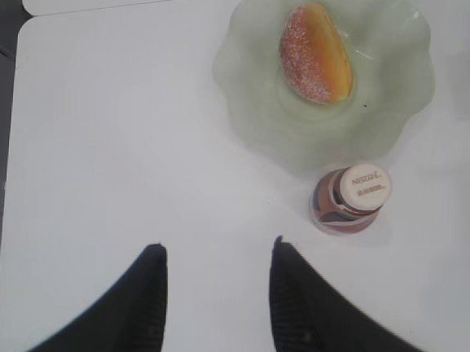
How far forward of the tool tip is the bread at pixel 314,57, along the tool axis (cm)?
31.5 centimetres
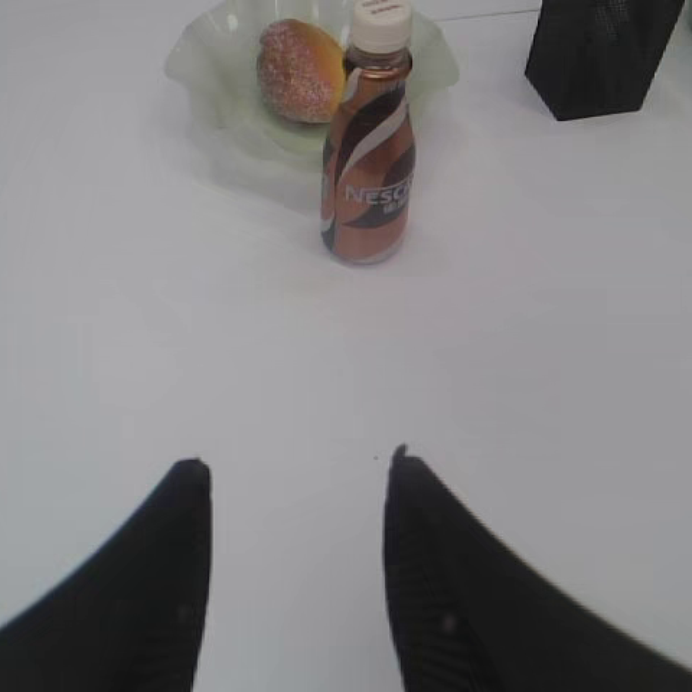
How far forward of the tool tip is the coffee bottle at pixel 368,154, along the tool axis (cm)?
31.5 centimetres
